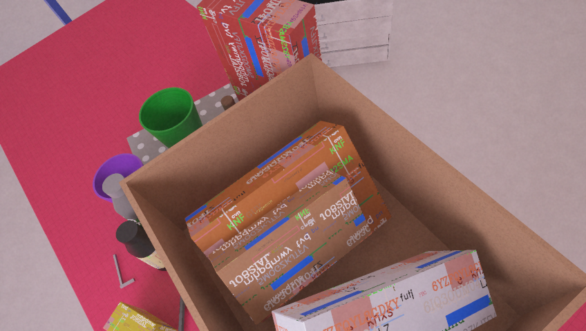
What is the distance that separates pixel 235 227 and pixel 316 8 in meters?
1.35

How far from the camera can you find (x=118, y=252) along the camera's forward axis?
0.61m

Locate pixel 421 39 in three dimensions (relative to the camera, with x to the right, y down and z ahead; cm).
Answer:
(66.0, -64.6, 194.0)

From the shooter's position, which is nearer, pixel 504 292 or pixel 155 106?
pixel 504 292

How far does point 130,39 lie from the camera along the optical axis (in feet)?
2.89

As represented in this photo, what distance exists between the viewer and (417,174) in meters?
0.46

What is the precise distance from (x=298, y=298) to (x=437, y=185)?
24.0cm

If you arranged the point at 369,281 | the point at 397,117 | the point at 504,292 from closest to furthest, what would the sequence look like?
the point at 369,281 < the point at 504,292 < the point at 397,117

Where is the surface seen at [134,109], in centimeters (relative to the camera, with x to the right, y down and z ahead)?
(-32.0, -11.4, 76.4)

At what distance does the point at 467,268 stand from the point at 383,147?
178 mm

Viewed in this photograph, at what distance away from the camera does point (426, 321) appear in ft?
1.15

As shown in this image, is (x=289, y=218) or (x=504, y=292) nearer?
(x=289, y=218)

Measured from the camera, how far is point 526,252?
368mm

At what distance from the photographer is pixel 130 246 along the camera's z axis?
1.627 feet

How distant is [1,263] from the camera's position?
1.69 metres

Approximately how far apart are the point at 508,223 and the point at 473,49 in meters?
1.75

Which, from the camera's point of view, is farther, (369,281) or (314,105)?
(314,105)

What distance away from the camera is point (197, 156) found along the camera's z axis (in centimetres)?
50.7

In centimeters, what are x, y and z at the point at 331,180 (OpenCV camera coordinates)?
(4.4, 1.7, 43.3)

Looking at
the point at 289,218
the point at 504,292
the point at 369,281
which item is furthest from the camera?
the point at 504,292

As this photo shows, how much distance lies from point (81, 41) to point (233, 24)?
58.7 centimetres

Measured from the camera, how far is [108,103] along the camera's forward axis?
2.576 feet

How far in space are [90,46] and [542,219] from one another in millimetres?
1555
